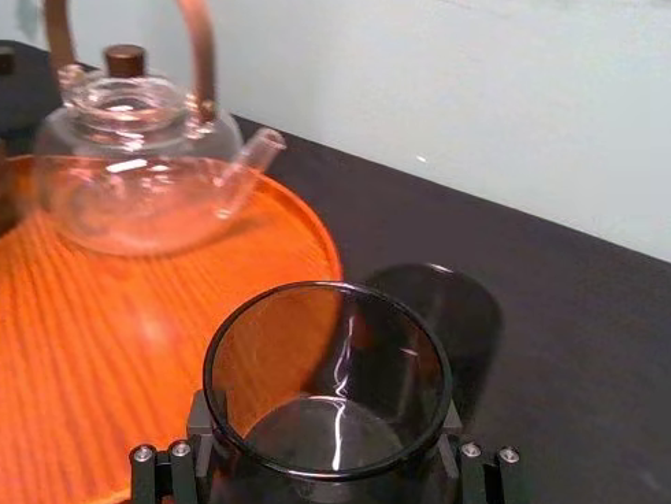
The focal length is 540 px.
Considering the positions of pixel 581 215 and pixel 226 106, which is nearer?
pixel 581 215

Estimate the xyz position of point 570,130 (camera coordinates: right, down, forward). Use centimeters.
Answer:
(17.5, -9.1, 41.1)

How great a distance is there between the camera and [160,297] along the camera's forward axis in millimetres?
319

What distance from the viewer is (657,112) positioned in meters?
0.38

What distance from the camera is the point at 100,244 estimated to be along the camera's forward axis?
332 mm

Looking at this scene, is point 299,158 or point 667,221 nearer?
point 667,221

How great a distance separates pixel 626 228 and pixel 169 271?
13.25 inches

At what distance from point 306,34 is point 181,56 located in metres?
0.18

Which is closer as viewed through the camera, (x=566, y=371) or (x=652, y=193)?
(x=566, y=371)

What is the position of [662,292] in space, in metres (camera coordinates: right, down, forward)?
(0.215, 0.027, 0.367)

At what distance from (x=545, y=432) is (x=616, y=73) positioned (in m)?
0.26

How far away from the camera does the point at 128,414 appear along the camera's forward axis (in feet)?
0.82

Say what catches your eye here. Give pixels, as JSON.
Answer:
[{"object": "glass", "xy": [327, 375]}]

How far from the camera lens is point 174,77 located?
625 millimetres

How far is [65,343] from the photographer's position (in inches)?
11.13

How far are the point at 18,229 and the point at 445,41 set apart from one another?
1.158 ft

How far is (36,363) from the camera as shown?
269 millimetres

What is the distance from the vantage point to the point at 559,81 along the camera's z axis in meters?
0.40
